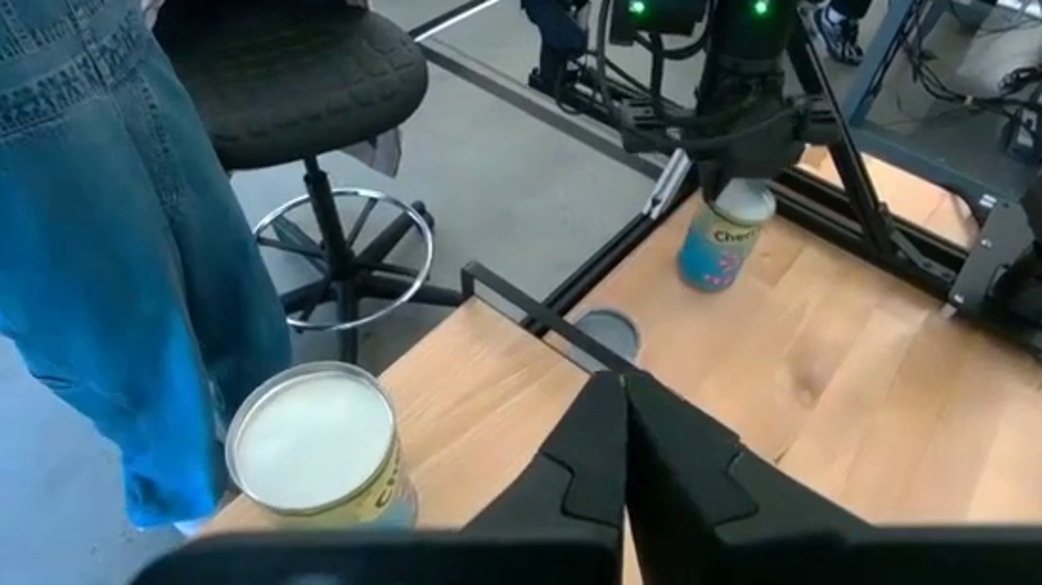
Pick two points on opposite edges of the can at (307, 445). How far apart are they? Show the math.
Real size ≈ 7.0 cm
Opposite edges: (225, 448), (396, 442)
Size in the image = √((396 - 225)² + (448 - 442)²) = 171 px
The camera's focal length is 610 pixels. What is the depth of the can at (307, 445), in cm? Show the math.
Depth = focal length × real size / size in the image = 610 × 7.0 / 171 = 25.0 cm
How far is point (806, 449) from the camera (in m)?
0.530
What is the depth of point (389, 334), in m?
1.501
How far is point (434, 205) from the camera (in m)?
1.800
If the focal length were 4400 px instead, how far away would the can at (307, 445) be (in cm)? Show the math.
Depth = focal length × real size / size in the image = 4400 × 7.0 / 171 = 180.1 cm
